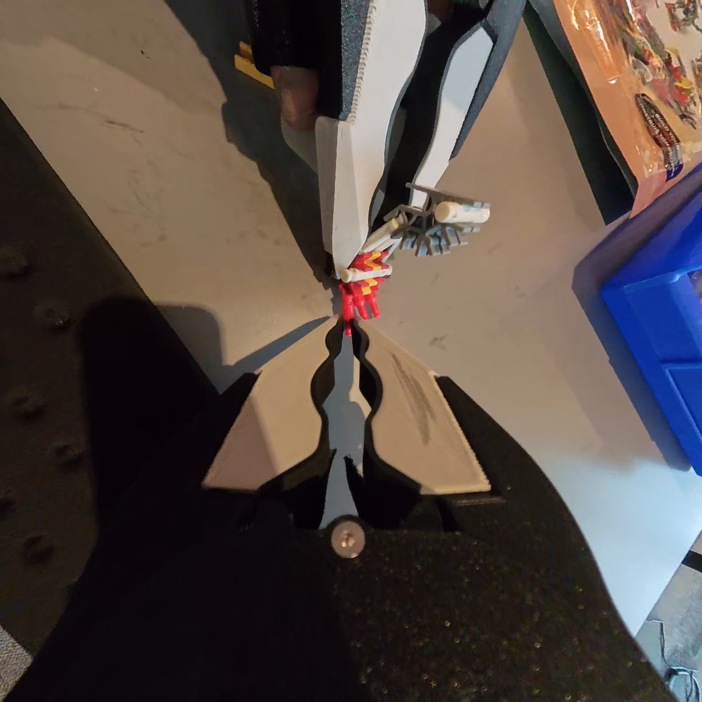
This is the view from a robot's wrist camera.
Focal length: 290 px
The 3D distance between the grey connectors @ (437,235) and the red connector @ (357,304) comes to 5 centimeters.
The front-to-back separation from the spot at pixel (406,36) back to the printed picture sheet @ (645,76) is 15 centimeters.
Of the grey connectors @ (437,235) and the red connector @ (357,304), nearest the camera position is the grey connectors.
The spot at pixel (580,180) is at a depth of 23 centimeters.
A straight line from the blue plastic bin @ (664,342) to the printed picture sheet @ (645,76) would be 22 centimeters long.
